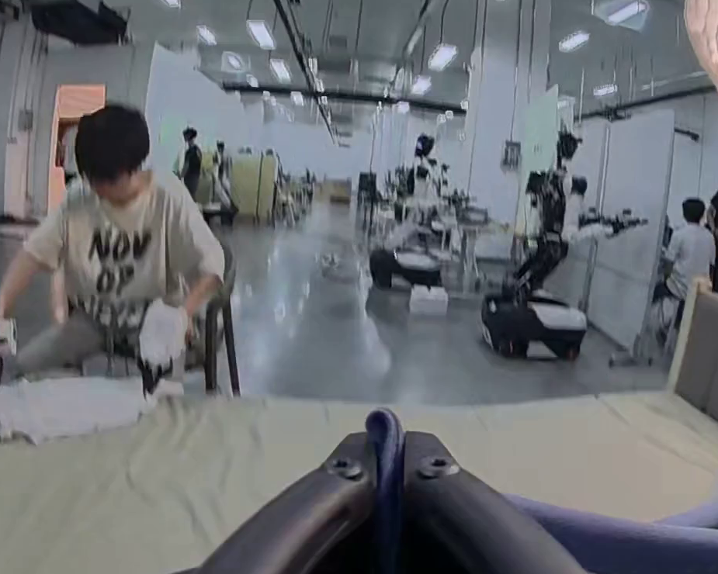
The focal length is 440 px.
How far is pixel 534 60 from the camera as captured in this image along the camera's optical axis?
544.7 cm

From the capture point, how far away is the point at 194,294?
1312 millimetres

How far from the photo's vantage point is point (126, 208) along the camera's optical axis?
1.24 meters

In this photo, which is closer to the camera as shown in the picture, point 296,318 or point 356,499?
point 356,499

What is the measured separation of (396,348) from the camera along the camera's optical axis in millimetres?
2928

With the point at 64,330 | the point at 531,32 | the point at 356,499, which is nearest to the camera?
the point at 356,499

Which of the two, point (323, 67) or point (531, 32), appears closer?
point (531, 32)

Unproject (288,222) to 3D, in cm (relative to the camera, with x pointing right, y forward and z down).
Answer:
(-121.1, 738.6, -109.2)

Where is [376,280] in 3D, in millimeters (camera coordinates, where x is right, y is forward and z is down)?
(170, 4418, -65)

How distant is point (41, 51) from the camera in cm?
553.3

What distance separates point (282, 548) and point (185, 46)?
843.3 centimetres

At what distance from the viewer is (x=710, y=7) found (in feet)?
3.07

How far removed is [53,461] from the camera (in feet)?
2.35

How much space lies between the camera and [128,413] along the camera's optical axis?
94.2 cm

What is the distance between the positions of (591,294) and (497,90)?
11.668 ft

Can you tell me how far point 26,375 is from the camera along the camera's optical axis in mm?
1041

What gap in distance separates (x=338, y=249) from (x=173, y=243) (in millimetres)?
4787

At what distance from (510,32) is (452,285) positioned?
398.9cm

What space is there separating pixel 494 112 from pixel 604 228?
3.77 meters

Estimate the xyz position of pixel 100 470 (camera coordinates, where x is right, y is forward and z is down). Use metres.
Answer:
(-0.510, 0.734, 0.370)

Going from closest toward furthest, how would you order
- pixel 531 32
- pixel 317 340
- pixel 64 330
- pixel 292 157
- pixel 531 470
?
pixel 531 470 < pixel 64 330 < pixel 317 340 < pixel 531 32 < pixel 292 157

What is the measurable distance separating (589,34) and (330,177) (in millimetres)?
5465

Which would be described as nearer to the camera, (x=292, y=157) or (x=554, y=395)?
(x=554, y=395)
